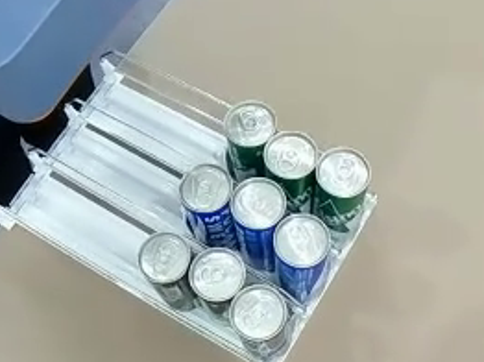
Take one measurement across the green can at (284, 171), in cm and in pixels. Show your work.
Actual size ~ 4.5 cm
Opposite edges: (266, 171), (314, 171)
Apparent size = 314 - 266 = 48 px
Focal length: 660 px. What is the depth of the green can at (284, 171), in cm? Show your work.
Distance from the camera = focal length * actual size / apparent size = 660 * 4.5 / 48 = 61.9 cm
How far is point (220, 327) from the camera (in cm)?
69.3
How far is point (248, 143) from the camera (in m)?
0.631
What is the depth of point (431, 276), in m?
0.724
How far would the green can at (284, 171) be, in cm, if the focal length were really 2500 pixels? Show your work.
Distance from the camera = focal length * actual size / apparent size = 2500 * 4.5 / 48 = 234.4 cm
